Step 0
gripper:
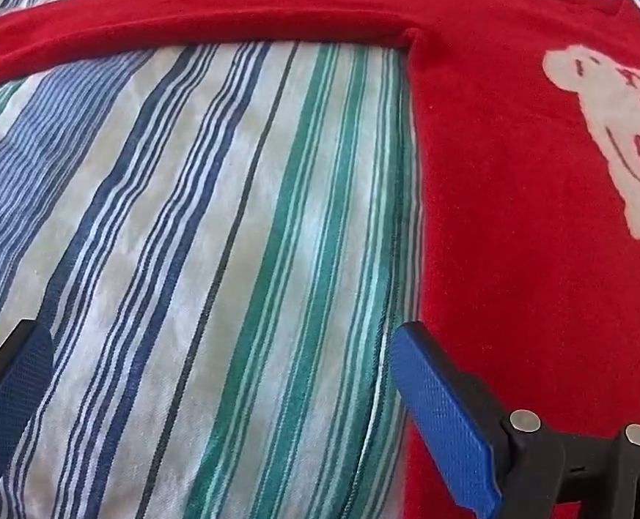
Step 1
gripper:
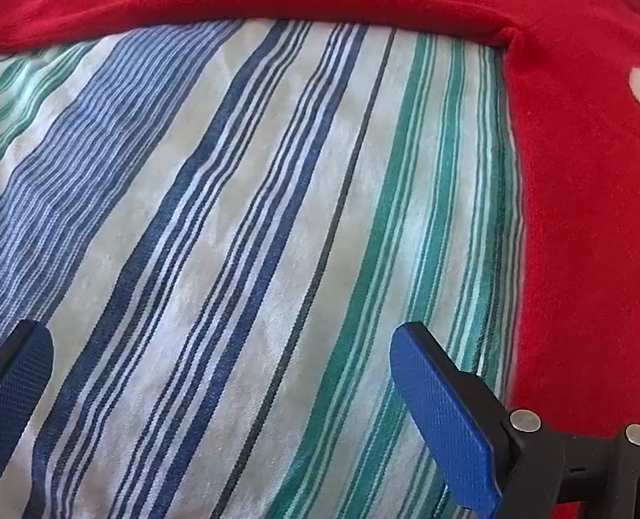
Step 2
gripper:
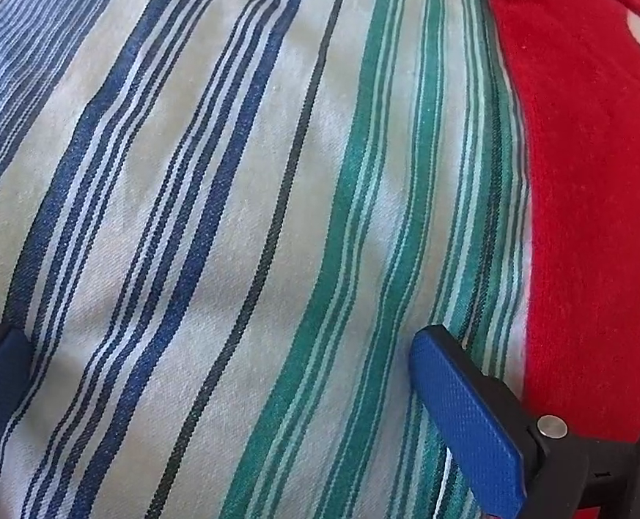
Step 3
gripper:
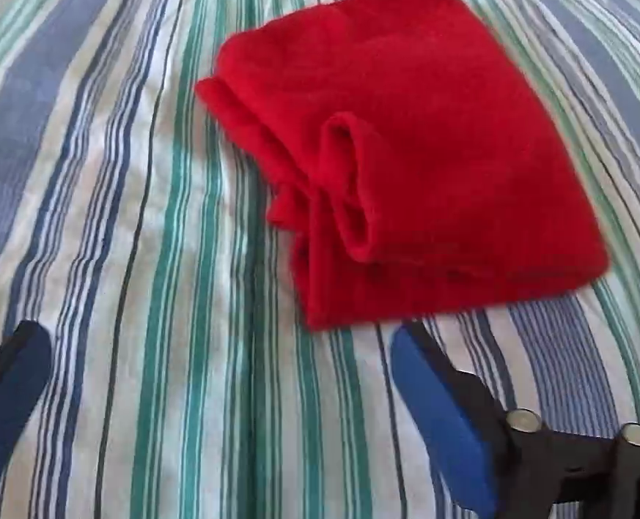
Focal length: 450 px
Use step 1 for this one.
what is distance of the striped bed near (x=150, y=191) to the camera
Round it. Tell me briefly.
15 centimeters.
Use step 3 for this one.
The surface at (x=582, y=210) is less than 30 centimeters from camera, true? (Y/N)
Y.
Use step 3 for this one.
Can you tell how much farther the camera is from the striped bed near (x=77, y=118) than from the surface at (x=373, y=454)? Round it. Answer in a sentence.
The gap is 7 centimeters.
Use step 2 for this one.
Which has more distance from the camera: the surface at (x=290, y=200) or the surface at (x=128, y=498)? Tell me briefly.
Probably the surface at (x=290, y=200).
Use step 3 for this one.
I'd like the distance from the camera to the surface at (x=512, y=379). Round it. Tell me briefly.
Maybe 20 centimeters.
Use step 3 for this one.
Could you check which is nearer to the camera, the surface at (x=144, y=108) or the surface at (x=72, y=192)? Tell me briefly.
Closer: the surface at (x=72, y=192)
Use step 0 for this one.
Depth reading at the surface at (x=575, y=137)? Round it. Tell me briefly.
About 22 centimeters.
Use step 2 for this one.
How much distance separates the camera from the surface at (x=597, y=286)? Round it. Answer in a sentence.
It's 11 centimeters away.
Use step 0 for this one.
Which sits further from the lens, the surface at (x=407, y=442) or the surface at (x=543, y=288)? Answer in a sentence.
That would be the surface at (x=543, y=288).
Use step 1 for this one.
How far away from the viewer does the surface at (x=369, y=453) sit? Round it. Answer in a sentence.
I'd say 13 centimeters.
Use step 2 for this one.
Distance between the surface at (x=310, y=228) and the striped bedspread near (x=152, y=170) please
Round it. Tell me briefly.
Somewhere around 4 centimeters.
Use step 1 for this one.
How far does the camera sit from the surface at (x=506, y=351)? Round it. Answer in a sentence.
The camera is 14 centimeters from the surface at (x=506, y=351).
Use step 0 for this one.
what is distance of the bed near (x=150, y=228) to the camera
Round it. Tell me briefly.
Estimated at 16 centimeters.
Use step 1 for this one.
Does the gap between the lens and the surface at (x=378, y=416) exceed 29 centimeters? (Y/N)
N.
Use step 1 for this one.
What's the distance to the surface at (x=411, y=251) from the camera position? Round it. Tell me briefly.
About 16 centimeters.
